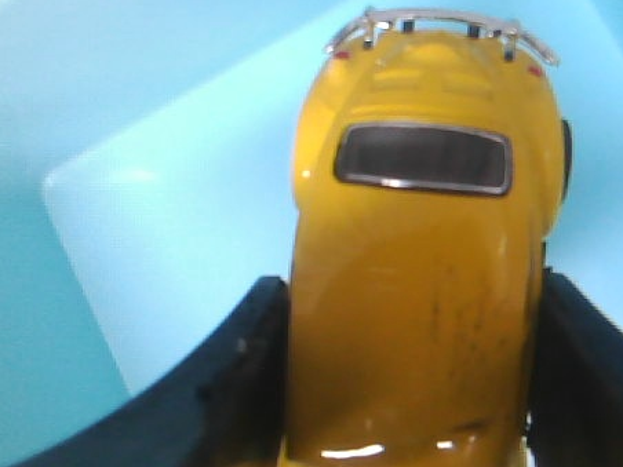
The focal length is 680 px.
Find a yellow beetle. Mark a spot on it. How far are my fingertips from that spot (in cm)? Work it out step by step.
Where the fingertips would meet: pixel (406, 358), depth ≈ 11.6 cm
Yellow beetle: pixel (433, 145), depth ≈ 9.9 cm
Ahead = object depth − fingertip depth = 9.9 − 11.6 = -1.7 cm
Right of the fingertips ≈ 0.4 cm
Down from the fingertips ≈ -3.6 cm
Total distance = √(ahead² + right² + down²) = √((-1.7)² + 0.4² + (-3.6)²) = 4.0 cm
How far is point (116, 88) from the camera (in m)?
0.22
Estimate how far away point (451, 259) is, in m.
0.10
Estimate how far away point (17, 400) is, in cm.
20.5
